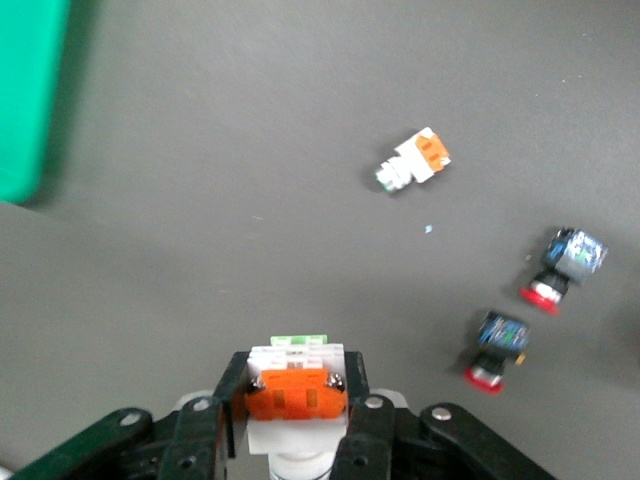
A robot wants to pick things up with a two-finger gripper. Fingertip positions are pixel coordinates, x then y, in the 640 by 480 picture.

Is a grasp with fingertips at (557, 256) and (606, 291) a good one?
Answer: No

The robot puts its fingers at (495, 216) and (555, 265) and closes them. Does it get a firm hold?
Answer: No

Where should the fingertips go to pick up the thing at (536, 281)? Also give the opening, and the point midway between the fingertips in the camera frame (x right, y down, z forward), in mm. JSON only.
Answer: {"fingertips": [[516, 297], [593, 235]], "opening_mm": 90, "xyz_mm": [224, 22, 373]}

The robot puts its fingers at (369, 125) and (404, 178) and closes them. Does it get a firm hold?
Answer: No

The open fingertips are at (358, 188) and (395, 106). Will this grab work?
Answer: No

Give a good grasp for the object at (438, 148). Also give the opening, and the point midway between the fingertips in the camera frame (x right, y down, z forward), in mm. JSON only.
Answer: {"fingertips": [[391, 136], [424, 189]], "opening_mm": 58, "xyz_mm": [79, -75, 360]}

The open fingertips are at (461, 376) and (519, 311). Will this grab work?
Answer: Yes

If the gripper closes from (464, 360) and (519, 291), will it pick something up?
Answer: No

